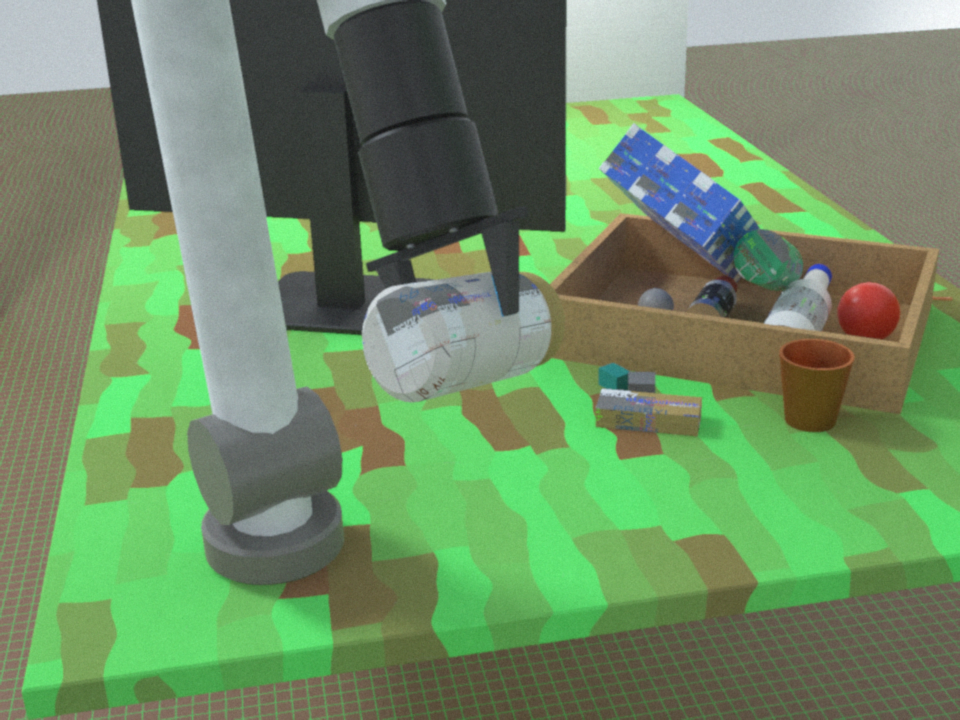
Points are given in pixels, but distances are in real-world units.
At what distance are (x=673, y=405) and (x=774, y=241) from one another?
0.793 feet

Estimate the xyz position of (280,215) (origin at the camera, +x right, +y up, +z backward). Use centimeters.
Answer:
(-24.7, 17.9, -155.2)

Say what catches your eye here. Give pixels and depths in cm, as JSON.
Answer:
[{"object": "cup", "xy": [814, 387], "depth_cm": 123.5}]

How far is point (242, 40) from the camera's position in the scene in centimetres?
146.6

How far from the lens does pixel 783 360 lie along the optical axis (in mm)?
1248

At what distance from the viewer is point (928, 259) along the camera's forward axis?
147.9cm

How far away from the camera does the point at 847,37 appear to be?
6085mm

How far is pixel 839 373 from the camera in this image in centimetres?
122.9

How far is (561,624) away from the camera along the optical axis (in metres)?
1.02

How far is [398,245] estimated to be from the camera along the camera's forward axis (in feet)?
2.35

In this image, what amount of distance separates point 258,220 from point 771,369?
0.60m

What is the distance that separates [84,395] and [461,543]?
0.52m

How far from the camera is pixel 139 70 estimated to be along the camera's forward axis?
1.51 meters

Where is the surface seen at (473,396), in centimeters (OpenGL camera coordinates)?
(-0.7, -3.9, -135.7)

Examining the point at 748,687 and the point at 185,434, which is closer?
the point at 185,434

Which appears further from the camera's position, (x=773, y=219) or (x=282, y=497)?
(x=773, y=219)

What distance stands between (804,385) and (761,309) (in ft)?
1.03

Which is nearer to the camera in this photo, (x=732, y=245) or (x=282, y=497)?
(x=282, y=497)
